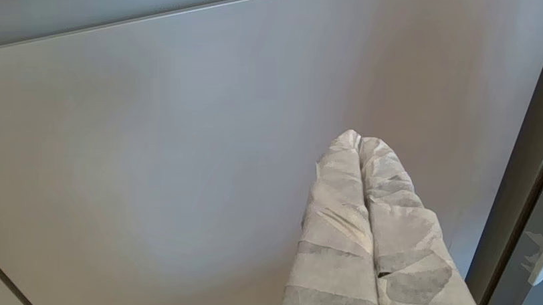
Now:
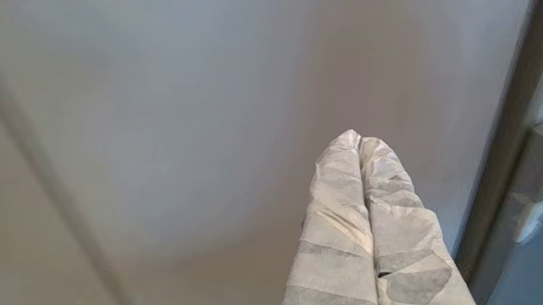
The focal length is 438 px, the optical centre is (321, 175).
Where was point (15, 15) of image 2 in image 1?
out of view
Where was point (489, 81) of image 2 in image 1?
[506, 121]
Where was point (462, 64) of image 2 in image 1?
[477, 105]
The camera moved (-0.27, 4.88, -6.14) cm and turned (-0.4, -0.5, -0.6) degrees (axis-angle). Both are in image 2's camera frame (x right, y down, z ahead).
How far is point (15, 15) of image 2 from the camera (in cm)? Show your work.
Same point in image 1: out of view, so can't triangulate
Estimated depth ≈ 25.5 cm
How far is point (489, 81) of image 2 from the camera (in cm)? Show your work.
Same point in image 1: (506, 121)
Lens distortion: small
Without the rotation = (506, 121) rotated by (0.4, 0.5, 0.6) degrees = (511, 120)
Shift in y = 120 - 81 = 39 px
Pixels from centre = 120 - 175 = -55 px
Depth = (focal length * move down - pixels from centre * move ahead) / shift = (438 * 4.88 - (-55) * (-6.14)) / 39 = (2137.44 - 337.7) / 39 = 1799.74 / 39 = 46.1 cm
